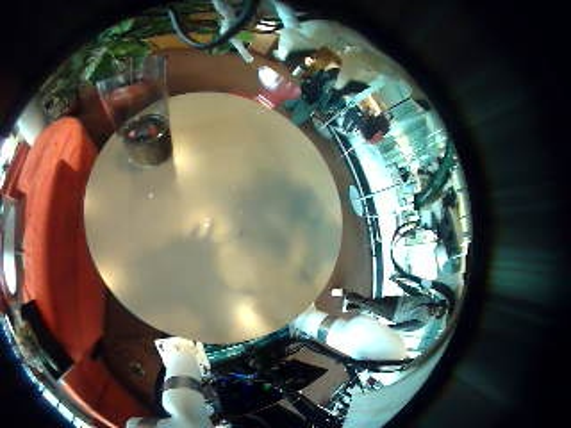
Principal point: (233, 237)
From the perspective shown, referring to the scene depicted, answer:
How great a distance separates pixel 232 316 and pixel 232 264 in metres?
0.133

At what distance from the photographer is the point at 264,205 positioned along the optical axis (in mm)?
369

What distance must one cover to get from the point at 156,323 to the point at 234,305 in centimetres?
19.6

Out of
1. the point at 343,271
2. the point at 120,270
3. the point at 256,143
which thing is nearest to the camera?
the point at 120,270

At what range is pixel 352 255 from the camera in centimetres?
161.1

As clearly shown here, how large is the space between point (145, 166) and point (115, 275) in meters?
0.280

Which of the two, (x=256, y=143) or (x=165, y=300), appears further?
(x=256, y=143)

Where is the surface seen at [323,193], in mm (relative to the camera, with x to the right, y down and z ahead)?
(361, -174, 452)

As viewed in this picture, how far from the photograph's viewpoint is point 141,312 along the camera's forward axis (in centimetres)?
24.4

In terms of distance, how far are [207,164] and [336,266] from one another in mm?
1905

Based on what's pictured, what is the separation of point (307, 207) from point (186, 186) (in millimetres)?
388

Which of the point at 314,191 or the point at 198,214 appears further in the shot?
the point at 314,191

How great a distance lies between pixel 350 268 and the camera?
1567 millimetres

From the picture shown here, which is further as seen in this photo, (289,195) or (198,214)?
(289,195)

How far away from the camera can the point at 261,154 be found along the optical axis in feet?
1.284

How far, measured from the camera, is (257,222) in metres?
0.356

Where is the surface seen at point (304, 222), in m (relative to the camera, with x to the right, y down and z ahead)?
(0.234, -0.050, 0.405)

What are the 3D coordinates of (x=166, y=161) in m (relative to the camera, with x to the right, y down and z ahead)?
(-0.175, -0.202, 0.303)

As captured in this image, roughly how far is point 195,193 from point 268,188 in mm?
214

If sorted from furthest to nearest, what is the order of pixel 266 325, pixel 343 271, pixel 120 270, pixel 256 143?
pixel 343 271 → pixel 256 143 → pixel 266 325 → pixel 120 270

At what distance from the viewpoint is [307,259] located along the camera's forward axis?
39.2 centimetres

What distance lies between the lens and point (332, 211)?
0.455 metres

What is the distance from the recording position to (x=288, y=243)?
1.236 ft
